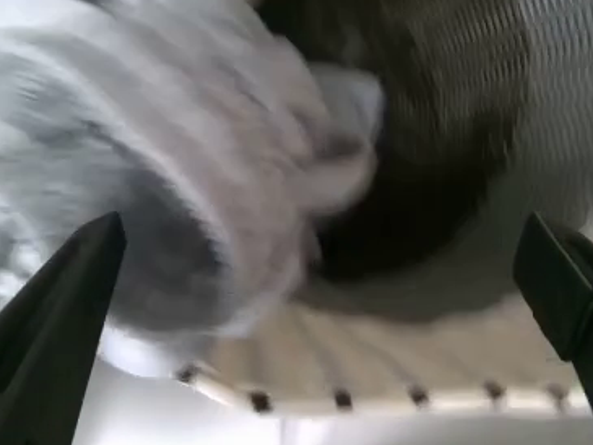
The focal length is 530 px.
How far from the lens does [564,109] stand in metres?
0.528

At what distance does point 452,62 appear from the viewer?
23.54 inches

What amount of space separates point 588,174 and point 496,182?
0.367ft

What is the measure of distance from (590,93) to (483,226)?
0.157 meters

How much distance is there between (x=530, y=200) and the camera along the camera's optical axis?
1.692 ft

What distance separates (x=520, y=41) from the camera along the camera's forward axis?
0.557m

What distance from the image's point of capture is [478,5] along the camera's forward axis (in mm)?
553

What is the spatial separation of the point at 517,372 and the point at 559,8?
0.392 m

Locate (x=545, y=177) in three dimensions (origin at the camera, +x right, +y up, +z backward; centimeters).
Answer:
(23.9, 4.4, -51.5)

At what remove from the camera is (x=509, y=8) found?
542mm

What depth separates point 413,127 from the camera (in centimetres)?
63.2

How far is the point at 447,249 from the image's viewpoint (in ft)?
1.842

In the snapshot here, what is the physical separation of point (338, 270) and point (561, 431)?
1.591 feet

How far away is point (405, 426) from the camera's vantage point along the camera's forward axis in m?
0.704

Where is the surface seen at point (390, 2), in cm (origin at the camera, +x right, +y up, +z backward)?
(10.0, 23.8, -57.6)

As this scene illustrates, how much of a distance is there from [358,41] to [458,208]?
22.1 cm

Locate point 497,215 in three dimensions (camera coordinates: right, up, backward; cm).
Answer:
(20.5, 0.8, -54.4)

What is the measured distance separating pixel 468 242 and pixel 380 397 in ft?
1.114
